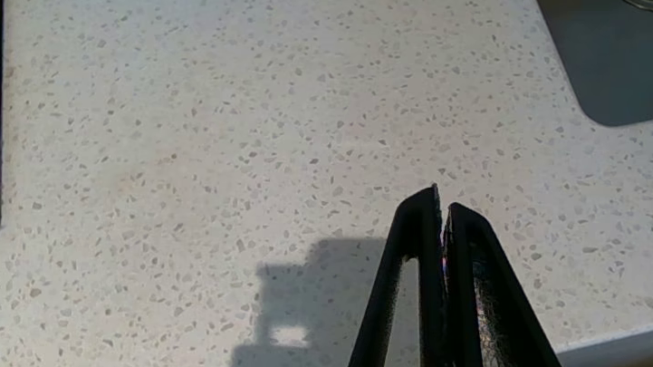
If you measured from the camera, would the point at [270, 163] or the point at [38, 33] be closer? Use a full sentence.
Between the point at [270, 163] and the point at [38, 33], the one that comes first in depth is the point at [270, 163].
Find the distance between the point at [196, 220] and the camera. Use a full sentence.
The depth of the point at [196, 220] is 28.0 centimetres.
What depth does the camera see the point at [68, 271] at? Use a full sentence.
The camera is separated from the point at [68, 271] by 27.3 centimetres.
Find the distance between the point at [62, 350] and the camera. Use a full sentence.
The picture puts the point at [62, 350] at a depth of 25.6 centimetres.
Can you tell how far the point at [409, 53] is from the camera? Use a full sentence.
Along the camera's viewing axis, the point at [409, 53] is 31.4 centimetres out.
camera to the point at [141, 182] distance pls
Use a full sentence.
Seen from the camera, the point at [141, 182] lies at a depth of 29.1 centimetres.
